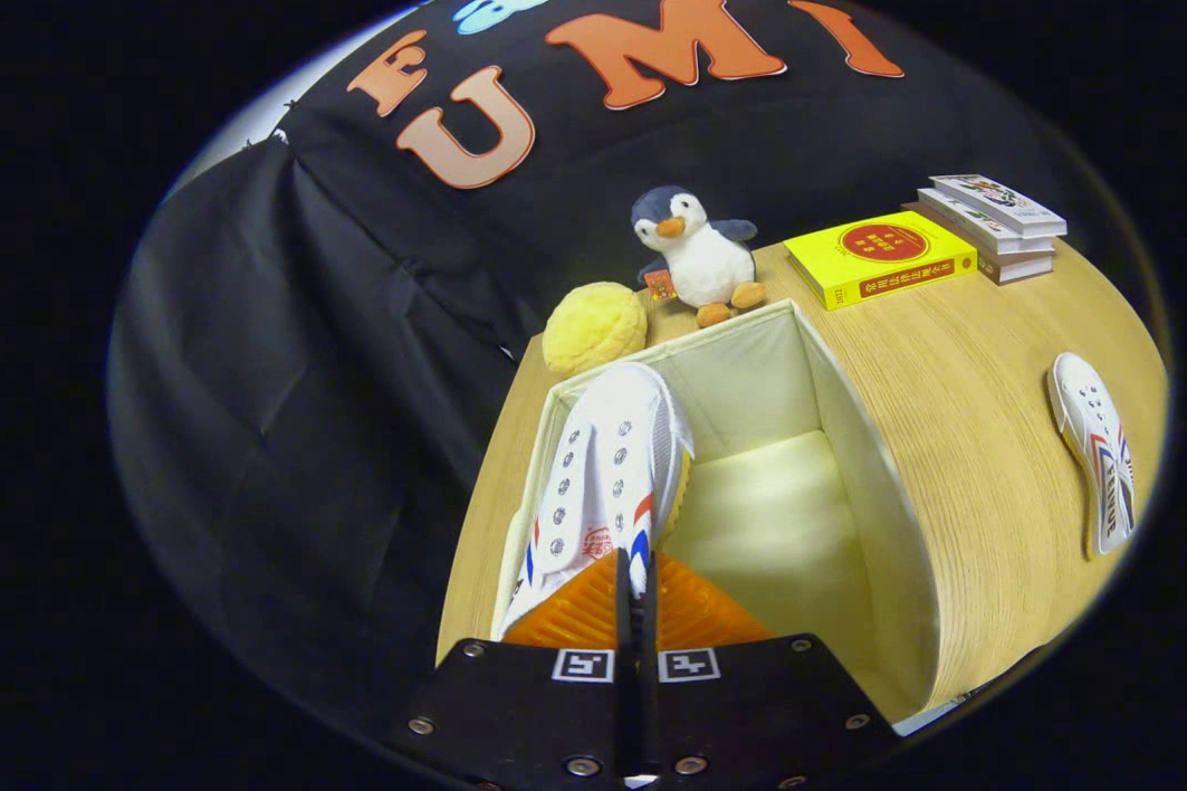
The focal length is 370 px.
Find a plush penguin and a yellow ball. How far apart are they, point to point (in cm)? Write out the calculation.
Plush penguin: at (709, 264), depth: about 46.1 cm
Yellow ball: at (595, 331), depth: about 48.4 cm
Difference across the image: about 18.8 cm
Depth difference = 48.4 - 46.1 = 2.3 cm
Total distance = sqrt(difference across the image^2 + depth difference^2) = sqrt(18.8^2 + 2.3^2) = 18.9 cm
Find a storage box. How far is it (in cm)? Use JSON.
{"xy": [798, 532], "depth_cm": 26.8}
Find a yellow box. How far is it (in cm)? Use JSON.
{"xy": [878, 256], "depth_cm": 38.9}
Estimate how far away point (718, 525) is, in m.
0.312
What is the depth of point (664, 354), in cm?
25.1
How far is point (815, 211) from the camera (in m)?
0.584
